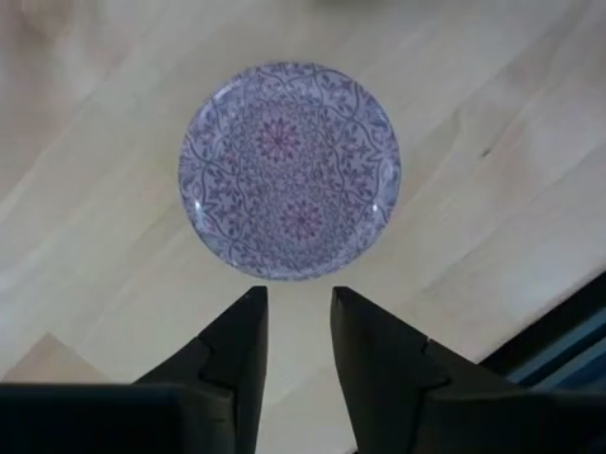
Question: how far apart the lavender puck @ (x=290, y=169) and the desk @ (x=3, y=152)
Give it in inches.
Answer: Roughly 4.5 in.

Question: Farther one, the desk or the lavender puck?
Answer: The desk.

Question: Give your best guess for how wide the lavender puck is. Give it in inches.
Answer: Roughly 2.5 in.

